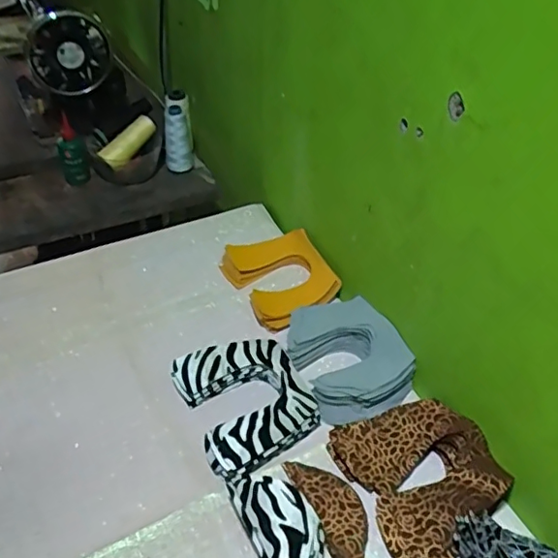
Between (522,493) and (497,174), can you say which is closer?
(497,174)

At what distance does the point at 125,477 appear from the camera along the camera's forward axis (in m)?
0.601

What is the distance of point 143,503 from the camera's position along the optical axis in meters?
0.578

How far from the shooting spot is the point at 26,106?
1.091 meters

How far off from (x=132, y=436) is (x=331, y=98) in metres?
0.449

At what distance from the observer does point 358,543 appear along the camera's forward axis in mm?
542

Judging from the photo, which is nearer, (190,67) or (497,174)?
(497,174)

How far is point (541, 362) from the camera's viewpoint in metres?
0.494

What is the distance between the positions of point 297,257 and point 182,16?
509 millimetres

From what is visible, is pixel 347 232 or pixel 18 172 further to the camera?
pixel 18 172

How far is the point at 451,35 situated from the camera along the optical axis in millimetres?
479

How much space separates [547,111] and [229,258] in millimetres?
493

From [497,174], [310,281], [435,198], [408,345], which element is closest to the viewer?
[497,174]

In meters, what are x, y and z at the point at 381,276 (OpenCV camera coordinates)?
(0.123, -0.003, 0.697)

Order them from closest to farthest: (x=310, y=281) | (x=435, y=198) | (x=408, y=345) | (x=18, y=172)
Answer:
(x=435, y=198) → (x=408, y=345) → (x=310, y=281) → (x=18, y=172)

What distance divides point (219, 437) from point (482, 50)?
0.435 m

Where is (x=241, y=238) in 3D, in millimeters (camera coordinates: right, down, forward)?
(-56, -61, 876)

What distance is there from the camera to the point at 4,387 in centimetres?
67.7

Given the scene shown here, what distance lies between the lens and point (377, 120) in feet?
2.009

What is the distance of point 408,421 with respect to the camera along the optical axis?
24.56 inches

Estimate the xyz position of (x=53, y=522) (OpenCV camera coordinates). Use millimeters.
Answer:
(-219, 237, 565)

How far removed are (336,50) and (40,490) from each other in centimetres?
56.7

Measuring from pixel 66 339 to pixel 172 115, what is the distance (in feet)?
1.306
